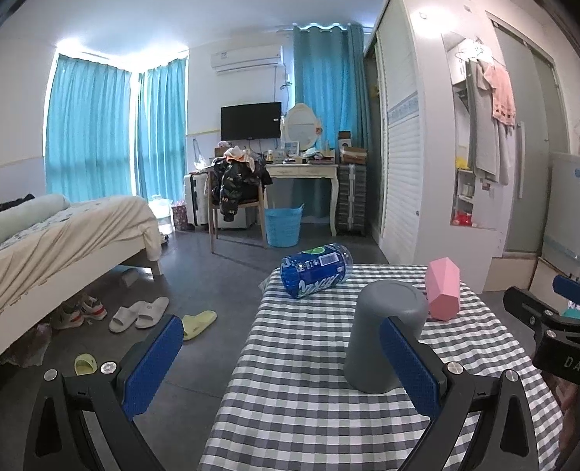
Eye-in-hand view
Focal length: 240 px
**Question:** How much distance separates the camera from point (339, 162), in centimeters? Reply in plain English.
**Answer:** Point (339, 162) is at a depth of 240.8 centimeters.

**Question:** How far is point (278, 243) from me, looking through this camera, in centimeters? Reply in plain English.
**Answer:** The estimated depth of point (278, 243) from the camera is 204.7 centimeters.

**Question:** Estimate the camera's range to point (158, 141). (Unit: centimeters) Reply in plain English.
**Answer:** From the viewpoint of this photo, point (158, 141) is 288.1 centimeters away.

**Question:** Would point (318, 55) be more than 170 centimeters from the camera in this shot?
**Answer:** yes

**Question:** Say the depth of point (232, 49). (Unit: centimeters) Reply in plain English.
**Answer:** The z-distance from the camera to point (232, 49) is 228.5 centimeters.

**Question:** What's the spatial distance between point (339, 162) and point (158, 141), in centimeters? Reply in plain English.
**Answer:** Point (158, 141) lies at a distance from point (339, 162) of about 250.9 centimeters.

